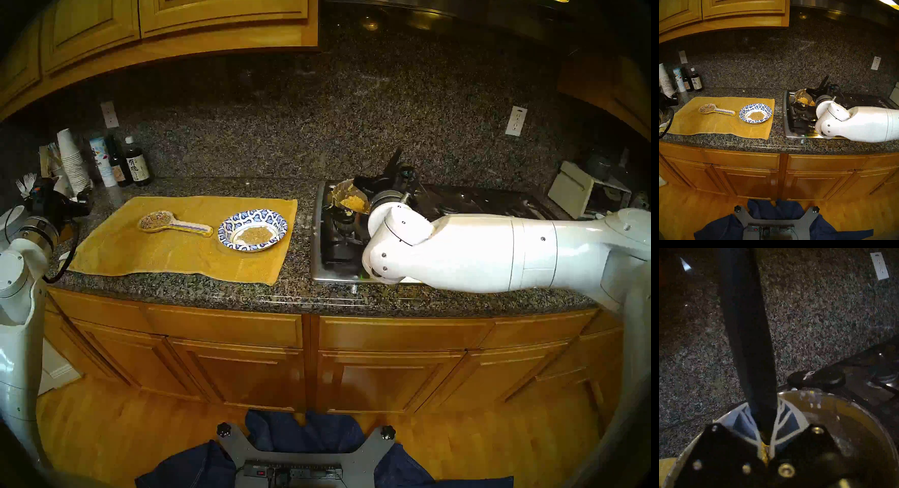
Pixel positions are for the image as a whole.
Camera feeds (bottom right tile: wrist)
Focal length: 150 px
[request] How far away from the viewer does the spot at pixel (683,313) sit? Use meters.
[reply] 0.394 m
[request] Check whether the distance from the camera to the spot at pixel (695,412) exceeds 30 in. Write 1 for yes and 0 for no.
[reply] 0
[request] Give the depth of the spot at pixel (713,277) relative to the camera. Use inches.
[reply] 15.2 in
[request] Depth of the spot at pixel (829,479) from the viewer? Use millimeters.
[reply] 50 mm
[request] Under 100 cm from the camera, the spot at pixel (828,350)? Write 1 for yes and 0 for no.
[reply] 1
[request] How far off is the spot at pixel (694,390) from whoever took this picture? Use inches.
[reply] 18.4 in
